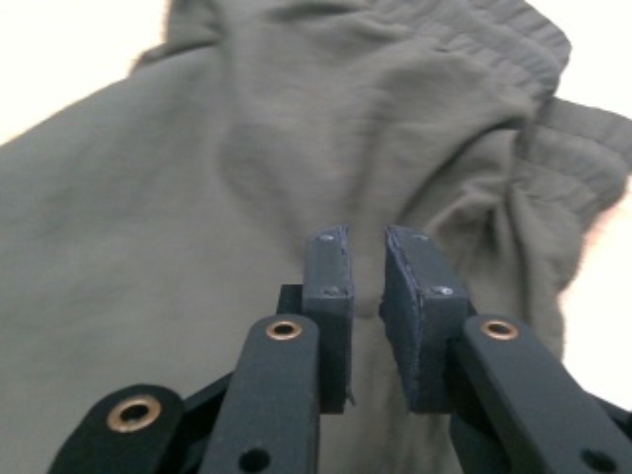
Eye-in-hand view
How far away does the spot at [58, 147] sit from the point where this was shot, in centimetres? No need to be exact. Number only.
21
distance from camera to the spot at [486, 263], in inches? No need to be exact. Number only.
6
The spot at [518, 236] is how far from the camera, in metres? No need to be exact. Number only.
0.16
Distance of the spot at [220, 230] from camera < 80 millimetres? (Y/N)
N
